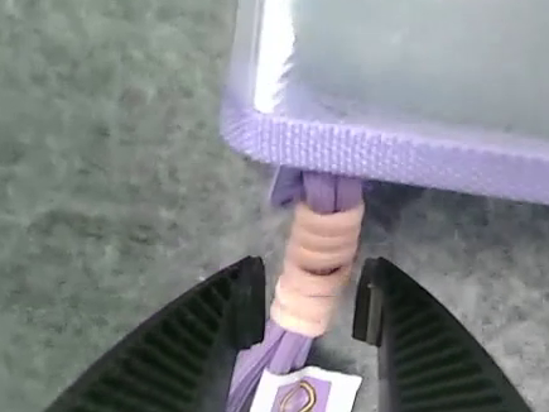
The pouch at x=465, y=32 and the pink sleeve at x=321, y=249: distance?
(A) 7.2 inches
(B) 2.3 inches
(C) 12.8 inches
(D) 4.1 inches
(B)

Looking at this photo, what's the depth of the pouch at x=465, y=32?
(A) 8.3 inches
(B) 4.9 inches
(B)

What's the distance to the pink sleeve at x=321, y=249 from the camera position?
(A) 4.8 inches
(B) 1.6 inches
(C) 8.2 inches
(D) 2.8 inches
(A)

What depth does the camera see point x=149, y=12 at?
(A) 8.3 inches
(B) 1.9 inches
(C) 5.0 inches
(D) 3.1 inches
(C)

